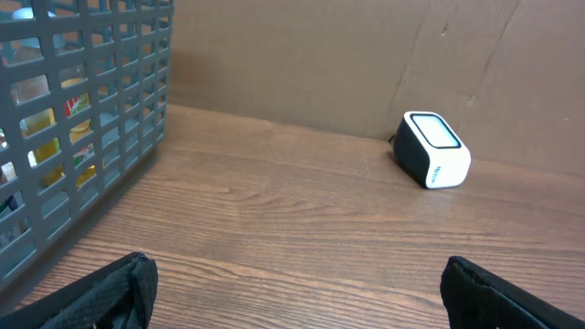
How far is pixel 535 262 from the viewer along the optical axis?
37.1cm

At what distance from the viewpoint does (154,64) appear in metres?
0.329

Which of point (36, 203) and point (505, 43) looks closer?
point (36, 203)

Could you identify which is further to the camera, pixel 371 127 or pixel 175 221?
pixel 371 127

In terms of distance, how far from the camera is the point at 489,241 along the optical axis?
39.3 centimetres

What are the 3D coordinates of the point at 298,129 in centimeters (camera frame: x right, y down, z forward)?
(1.1, -7.4, 60.8)

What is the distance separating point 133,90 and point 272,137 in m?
0.290

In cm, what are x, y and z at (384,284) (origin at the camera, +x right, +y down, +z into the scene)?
(9.4, 12.3, 30.5)

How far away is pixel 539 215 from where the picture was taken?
18.48 inches

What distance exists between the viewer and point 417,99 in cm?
58.4

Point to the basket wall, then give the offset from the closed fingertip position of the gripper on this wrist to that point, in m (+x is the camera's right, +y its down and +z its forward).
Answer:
(82, 119), offset (-0.165, -0.070, 0.137)

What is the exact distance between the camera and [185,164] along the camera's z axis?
0.435 meters

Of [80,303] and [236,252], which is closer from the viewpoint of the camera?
[80,303]

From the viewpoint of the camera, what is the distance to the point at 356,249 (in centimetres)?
34.3

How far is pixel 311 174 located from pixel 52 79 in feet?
1.111

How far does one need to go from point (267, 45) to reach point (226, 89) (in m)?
0.124

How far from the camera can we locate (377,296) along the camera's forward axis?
0.958ft

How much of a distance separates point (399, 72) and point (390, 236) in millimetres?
337
